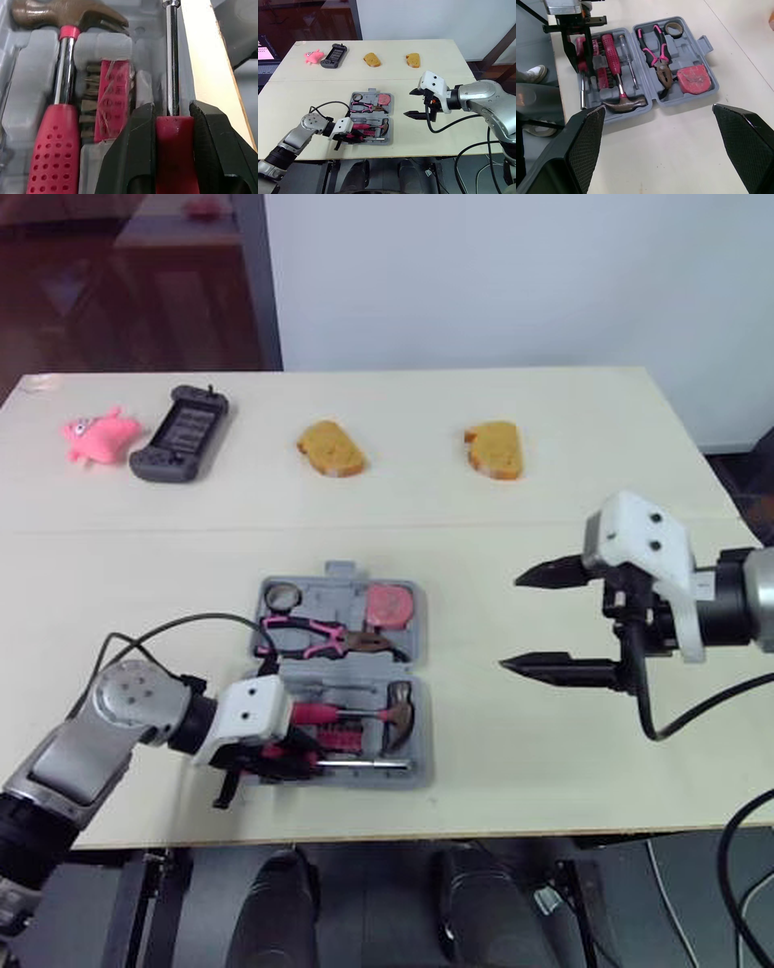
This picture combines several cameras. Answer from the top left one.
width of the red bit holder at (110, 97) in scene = 0.6 inches
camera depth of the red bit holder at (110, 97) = 4.8 inches
